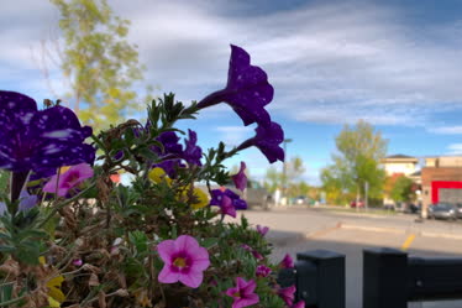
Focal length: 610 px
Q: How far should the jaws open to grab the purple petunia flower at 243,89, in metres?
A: 0.060 m
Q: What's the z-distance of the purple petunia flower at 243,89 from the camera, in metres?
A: 0.461 m
